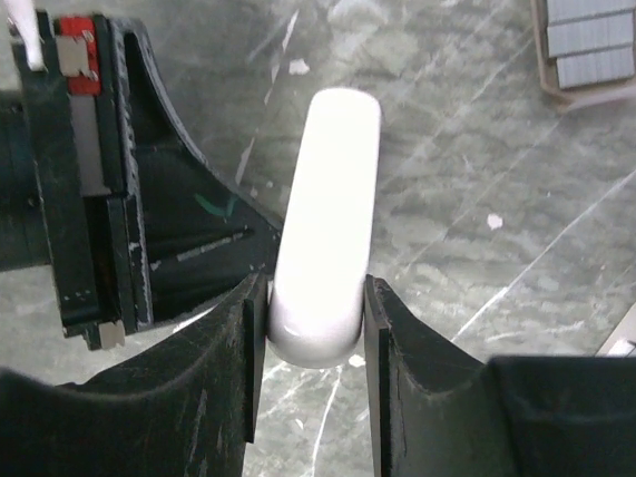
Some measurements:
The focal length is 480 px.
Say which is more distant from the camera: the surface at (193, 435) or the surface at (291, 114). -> the surface at (291, 114)
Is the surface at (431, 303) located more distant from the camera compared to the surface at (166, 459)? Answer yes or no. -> yes
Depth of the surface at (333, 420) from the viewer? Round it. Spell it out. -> ten inches
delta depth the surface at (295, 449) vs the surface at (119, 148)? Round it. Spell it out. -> four inches
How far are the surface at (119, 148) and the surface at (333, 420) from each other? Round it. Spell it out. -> seven inches
